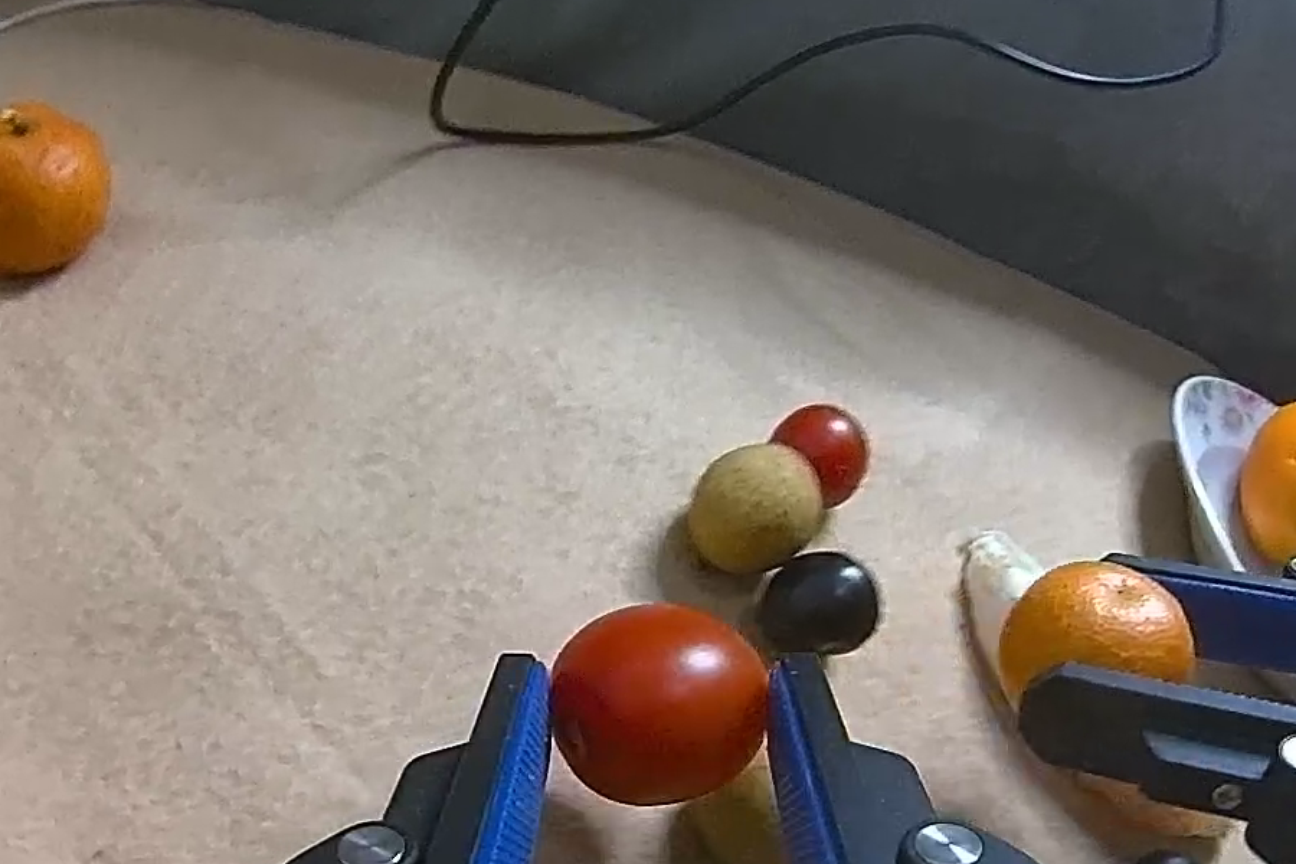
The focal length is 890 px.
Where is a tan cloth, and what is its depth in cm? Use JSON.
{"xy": [29, 576], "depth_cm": 12.2}
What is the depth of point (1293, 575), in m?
0.144
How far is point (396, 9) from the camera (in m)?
0.268
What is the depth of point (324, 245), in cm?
20.0
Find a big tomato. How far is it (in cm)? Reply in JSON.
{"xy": [661, 702], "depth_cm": 11.7}
